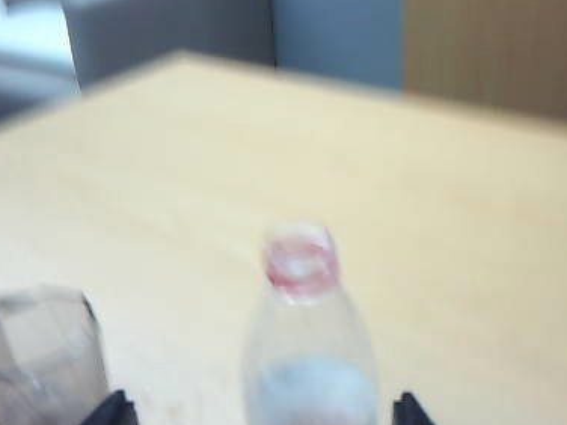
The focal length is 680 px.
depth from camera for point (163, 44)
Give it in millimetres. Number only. 1985
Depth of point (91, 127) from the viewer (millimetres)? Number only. 1001
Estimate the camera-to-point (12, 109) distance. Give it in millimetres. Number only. 2122
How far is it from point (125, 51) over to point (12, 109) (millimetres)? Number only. 460
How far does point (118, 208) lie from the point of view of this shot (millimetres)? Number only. 794
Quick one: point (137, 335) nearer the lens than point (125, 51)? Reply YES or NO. YES
